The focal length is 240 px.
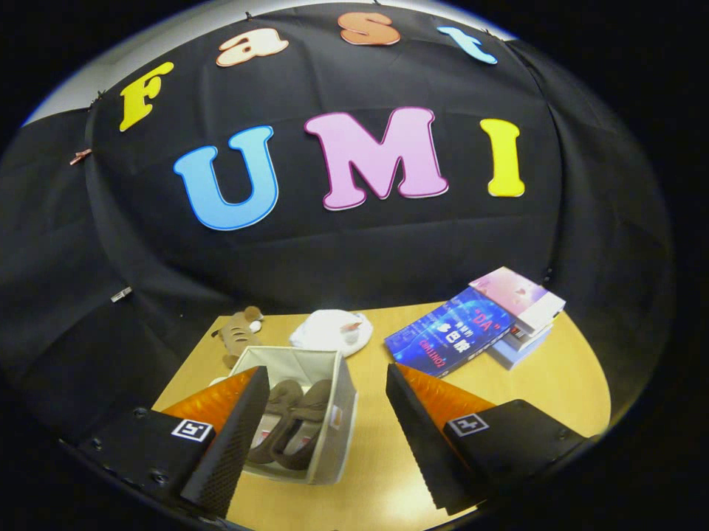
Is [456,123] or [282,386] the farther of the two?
[456,123]

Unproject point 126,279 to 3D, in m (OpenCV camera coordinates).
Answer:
(-0.930, 0.056, 0.665)

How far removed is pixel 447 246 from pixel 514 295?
276 millimetres

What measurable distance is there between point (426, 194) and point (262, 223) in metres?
0.479

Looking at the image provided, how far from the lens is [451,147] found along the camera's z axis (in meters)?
0.569

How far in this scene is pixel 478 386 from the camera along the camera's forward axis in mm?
397

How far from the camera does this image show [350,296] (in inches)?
30.76

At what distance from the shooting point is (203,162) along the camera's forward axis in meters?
0.556

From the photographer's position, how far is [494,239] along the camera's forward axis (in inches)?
27.99

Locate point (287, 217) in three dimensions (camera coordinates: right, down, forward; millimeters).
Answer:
(-187, -159, 657)

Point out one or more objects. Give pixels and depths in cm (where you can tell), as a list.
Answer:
- brown plush toy [238, 334]: 62.4 cm
- blue book [448, 341]: 46.5 cm
- pale fabric storage box [337, 412]: 28.8 cm
- wooden table [535, 383]

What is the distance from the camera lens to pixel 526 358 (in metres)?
0.418

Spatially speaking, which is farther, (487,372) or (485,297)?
(485,297)

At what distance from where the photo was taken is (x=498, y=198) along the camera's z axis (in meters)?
0.647

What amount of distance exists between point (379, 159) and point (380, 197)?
0.391 feet

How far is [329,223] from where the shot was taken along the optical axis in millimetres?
667

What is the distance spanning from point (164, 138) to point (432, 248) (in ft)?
3.187

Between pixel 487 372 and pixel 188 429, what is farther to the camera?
pixel 487 372
